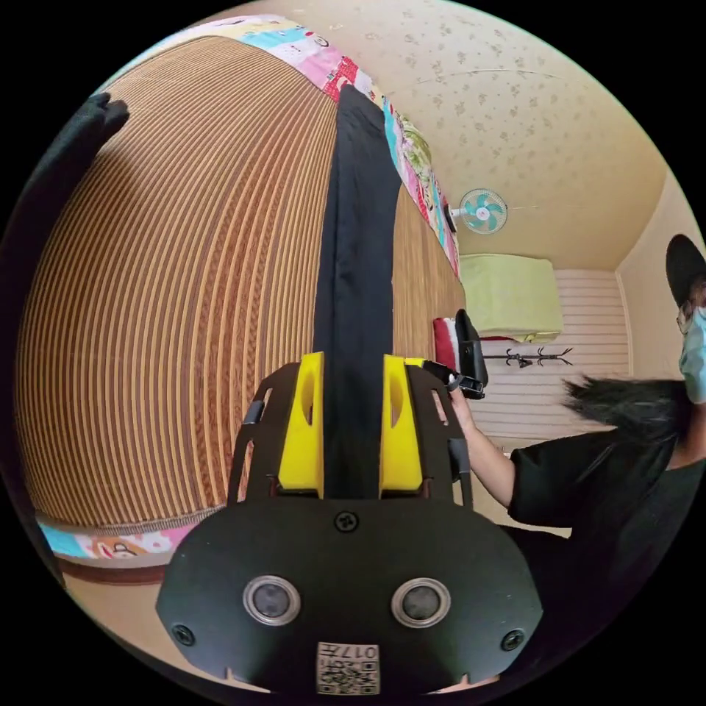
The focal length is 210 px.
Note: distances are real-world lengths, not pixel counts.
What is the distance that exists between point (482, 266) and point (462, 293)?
3.698 feet

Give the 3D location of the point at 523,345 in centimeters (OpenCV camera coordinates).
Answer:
(205.1, -18.5, 204.8)

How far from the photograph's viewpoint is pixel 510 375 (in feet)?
7.102

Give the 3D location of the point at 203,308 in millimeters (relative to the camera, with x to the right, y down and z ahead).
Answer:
(-142, -48, 156)

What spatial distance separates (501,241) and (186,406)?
2.722m

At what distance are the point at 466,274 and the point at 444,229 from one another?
1.244 meters

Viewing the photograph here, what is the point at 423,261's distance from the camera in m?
0.670

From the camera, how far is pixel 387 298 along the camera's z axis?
1.363 ft

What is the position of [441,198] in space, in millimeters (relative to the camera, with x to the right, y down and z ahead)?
(625, -1197, 1177)

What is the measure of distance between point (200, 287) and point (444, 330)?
0.753 m

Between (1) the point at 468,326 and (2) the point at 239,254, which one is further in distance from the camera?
(1) the point at 468,326

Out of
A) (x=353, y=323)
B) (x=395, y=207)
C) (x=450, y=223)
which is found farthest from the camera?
(x=450, y=223)

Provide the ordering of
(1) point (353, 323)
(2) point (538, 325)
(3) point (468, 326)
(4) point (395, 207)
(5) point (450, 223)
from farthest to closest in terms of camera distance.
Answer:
(2) point (538, 325) → (5) point (450, 223) → (3) point (468, 326) → (4) point (395, 207) → (1) point (353, 323)

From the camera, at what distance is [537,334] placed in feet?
6.149

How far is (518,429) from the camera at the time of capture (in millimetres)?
2064

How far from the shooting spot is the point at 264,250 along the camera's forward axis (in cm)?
20.7

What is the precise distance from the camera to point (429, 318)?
2.299ft

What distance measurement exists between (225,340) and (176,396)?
7.0 centimetres

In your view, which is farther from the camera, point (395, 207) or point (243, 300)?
point (395, 207)

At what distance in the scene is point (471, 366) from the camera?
73.9 cm

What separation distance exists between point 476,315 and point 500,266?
27.50 inches

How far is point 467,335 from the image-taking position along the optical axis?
72.9cm

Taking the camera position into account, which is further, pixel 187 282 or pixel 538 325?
pixel 538 325
